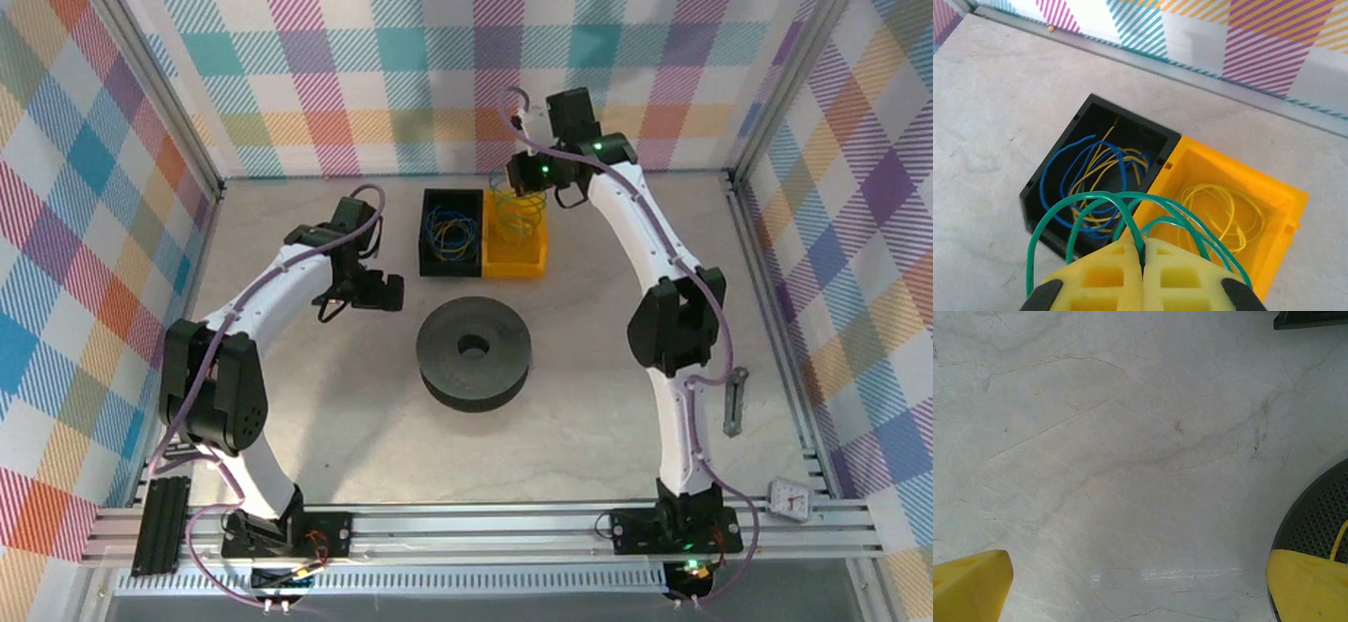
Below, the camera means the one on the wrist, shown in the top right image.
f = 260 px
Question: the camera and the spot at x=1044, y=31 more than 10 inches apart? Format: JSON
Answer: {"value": true}

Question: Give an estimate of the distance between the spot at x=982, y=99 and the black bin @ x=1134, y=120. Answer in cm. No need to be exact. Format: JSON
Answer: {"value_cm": 33}

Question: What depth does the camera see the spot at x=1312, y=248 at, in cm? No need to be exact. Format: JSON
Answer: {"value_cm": 26}

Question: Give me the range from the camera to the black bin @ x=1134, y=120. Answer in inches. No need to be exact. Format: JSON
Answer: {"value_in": 11}

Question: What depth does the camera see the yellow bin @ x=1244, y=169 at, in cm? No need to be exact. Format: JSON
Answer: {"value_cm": 23}

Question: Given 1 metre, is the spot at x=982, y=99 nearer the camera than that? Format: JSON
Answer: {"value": true}

